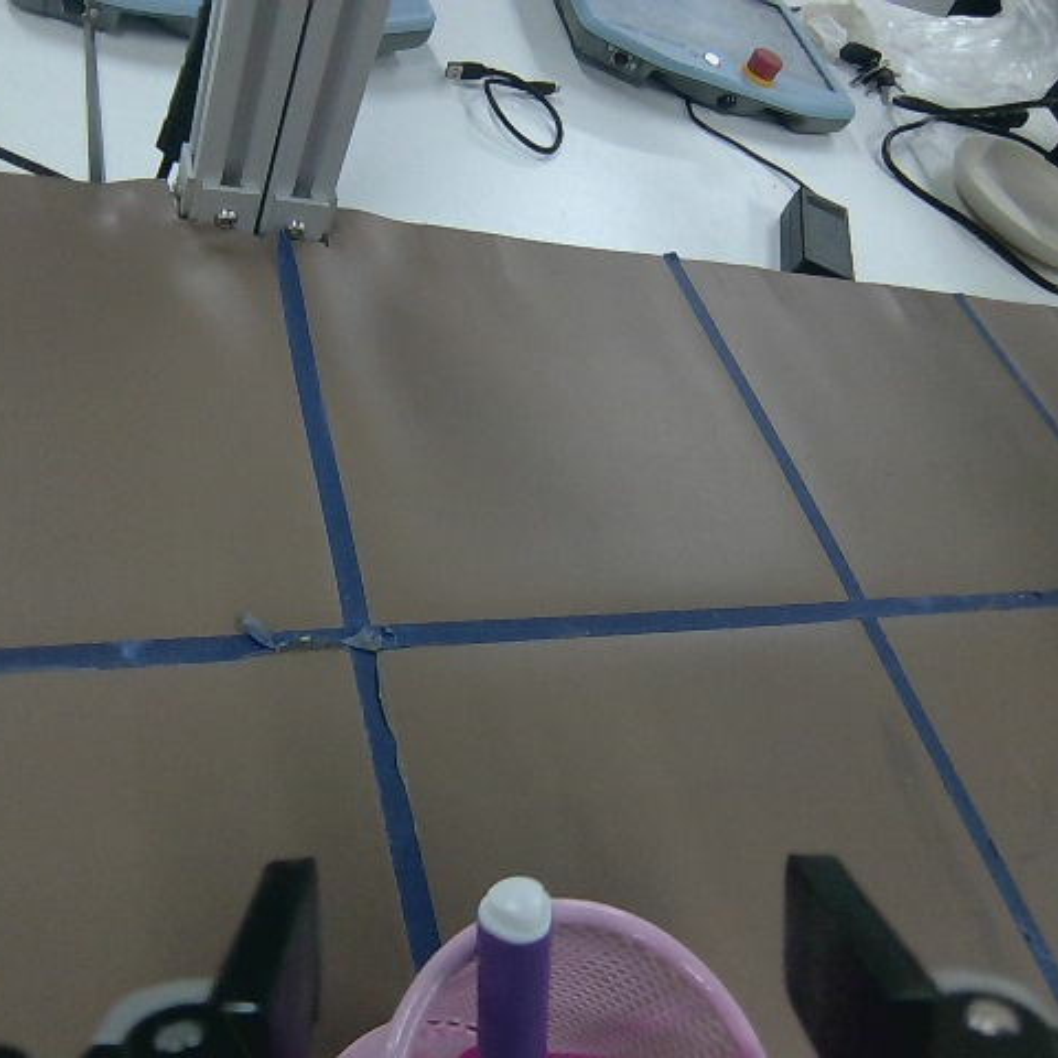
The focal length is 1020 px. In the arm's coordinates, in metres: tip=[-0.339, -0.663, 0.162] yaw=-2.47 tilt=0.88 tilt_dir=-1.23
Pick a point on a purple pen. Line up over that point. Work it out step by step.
Purple pen: at (514, 913)
Going straight down, the gripper lands at: (421, 1009)
Error right in the image ≈ 0.013 m
Error up in the image ≈ 0.013 m
Image right, in the arm's axes = (cos(yaw), sin(yaw)) = (cos(-2.47), sin(-2.47)) = (-0.783, -0.622)
Image up, in the arm's axes = (-sin(yaw), cos(yaw)) = (0.622, -0.783)
Move = error right × image right + error up × image up = 0.013 × (-0.783, -0.622) + 0.013 × (0.622, -0.783) = (-0.002, -0.018) m
New position = tip + move = (-0.339, -0.663) + (-0.002, -0.018) = (-0.341, -0.681) m
Length of the move = √((-0.002)² + (-0.018)²) = 0.018 m
Lined up before the move (within 0.02 m)? 0.018 < 0.02, so yes
